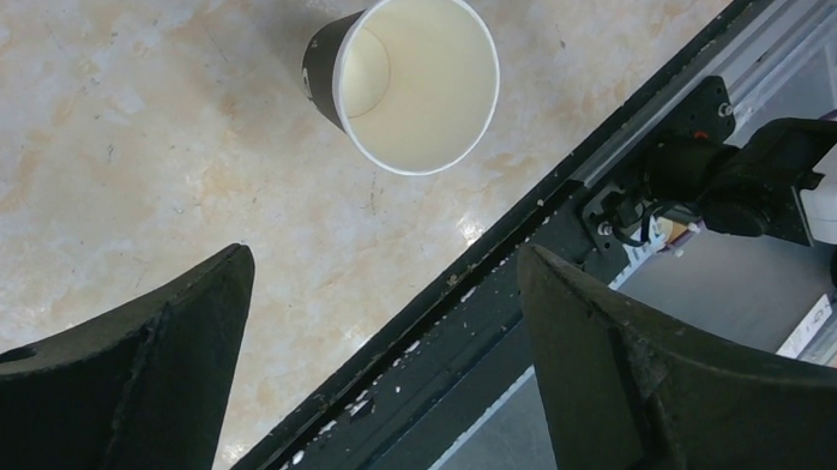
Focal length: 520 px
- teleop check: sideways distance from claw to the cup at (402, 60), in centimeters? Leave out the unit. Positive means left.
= -1.2
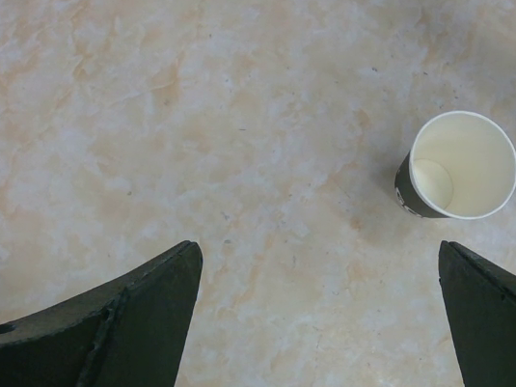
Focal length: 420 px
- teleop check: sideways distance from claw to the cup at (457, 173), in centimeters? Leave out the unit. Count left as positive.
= -14.1
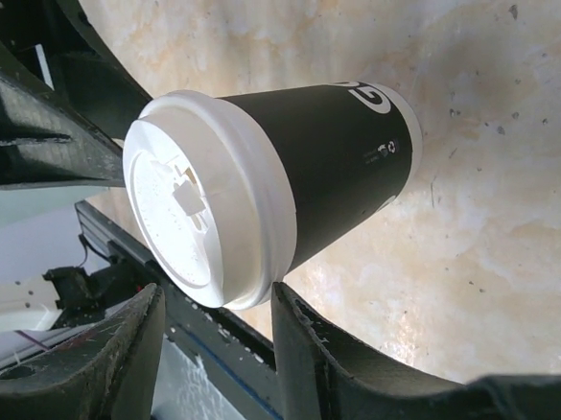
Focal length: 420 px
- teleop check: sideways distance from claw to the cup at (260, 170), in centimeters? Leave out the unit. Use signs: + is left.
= -1.4
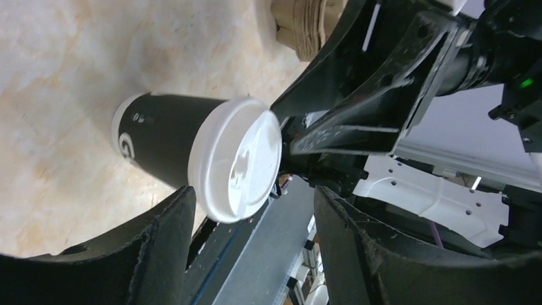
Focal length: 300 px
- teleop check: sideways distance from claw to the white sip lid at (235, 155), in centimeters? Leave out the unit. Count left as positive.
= 1.1
